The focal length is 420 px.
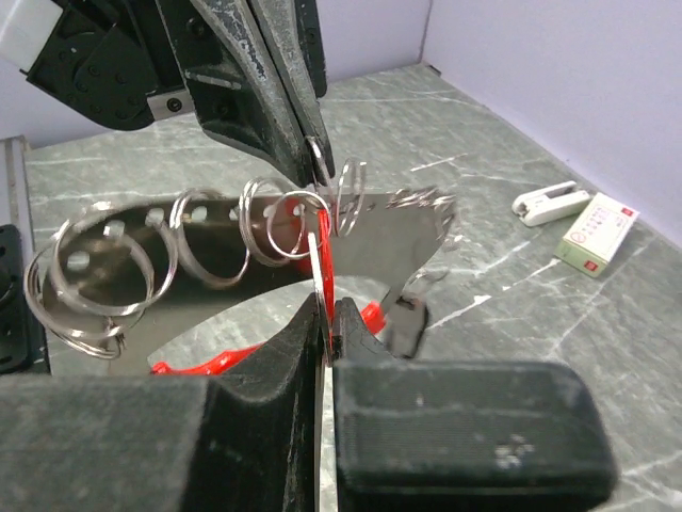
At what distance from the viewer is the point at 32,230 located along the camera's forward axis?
496 millimetres

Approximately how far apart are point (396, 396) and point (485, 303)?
18.02 inches

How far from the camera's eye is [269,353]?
0.300 ft

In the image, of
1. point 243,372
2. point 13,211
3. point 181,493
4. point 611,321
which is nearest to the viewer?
point 181,493

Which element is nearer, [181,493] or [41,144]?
[181,493]

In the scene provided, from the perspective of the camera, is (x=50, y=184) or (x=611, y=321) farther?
(x=50, y=184)

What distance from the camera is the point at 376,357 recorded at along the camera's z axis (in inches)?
3.37

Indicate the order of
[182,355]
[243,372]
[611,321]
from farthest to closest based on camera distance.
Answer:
[611,321] > [182,355] > [243,372]

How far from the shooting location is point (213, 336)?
417mm

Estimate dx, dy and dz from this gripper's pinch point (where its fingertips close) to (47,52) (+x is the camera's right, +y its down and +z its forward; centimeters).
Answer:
(-15.8, -12.4, 7.2)

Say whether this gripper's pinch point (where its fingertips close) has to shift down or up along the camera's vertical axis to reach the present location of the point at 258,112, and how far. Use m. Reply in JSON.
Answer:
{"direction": "up", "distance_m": 0.064}

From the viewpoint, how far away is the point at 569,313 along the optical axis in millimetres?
463

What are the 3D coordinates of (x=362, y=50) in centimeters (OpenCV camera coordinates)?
(2.6, -38.6, 79.5)

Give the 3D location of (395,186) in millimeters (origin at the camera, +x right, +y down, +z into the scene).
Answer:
(66, -93, 587)

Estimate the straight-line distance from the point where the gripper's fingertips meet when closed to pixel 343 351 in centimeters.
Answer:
5.7

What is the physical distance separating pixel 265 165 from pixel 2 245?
1.062 feet

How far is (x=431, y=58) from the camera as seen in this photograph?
2.808 ft

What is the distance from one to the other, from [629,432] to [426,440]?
455 mm

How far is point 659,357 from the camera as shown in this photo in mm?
432

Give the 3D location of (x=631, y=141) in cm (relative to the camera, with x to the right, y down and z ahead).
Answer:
(38.9, -15.4, 57.1)

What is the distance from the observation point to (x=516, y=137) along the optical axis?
69.0 cm

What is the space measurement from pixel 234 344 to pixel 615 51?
60.1 cm

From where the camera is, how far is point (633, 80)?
1.777 feet

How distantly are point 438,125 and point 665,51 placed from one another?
306 mm

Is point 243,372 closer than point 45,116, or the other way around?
point 243,372

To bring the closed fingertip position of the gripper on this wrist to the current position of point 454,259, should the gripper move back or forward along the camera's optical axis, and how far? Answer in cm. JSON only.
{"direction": "forward", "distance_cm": 35.4}

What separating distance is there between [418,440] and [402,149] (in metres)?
0.642
